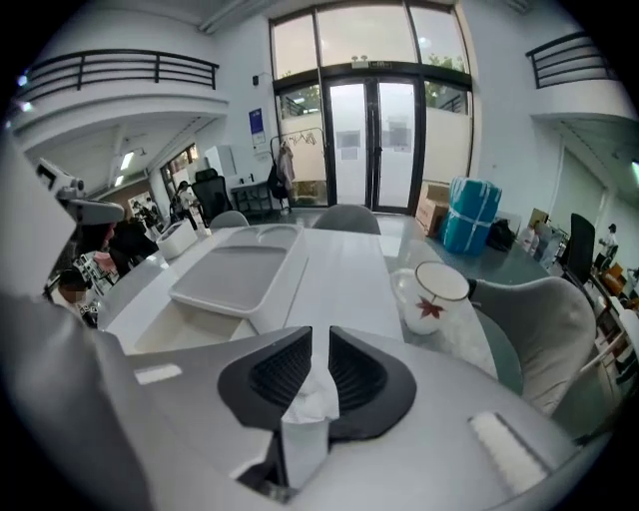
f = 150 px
From the lens, the spot at (302, 122) is about 220 centimeters away.
By my estimate, the spot at (305, 192) is 294 centimeters from the camera.
From where the picture was taken, the spot at (269, 220) is about 279 centimeters away.
